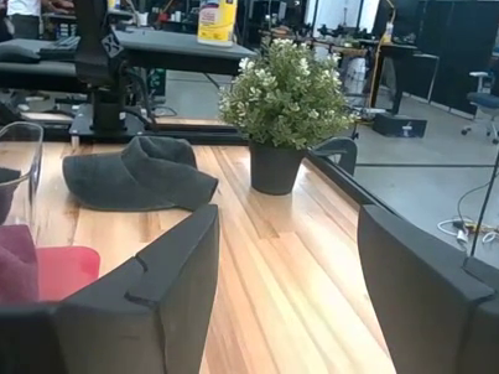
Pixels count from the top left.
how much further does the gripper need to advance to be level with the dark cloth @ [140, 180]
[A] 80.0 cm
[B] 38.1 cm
B
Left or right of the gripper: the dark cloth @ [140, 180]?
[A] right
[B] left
B
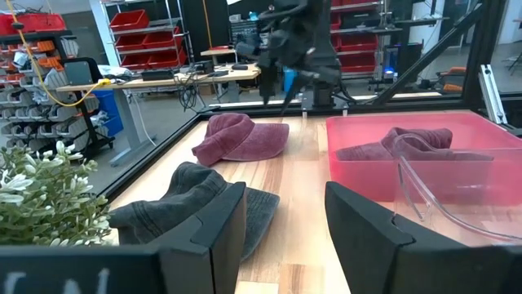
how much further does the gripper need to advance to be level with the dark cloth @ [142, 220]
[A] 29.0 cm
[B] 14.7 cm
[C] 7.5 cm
B
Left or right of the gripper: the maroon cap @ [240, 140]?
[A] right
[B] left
B
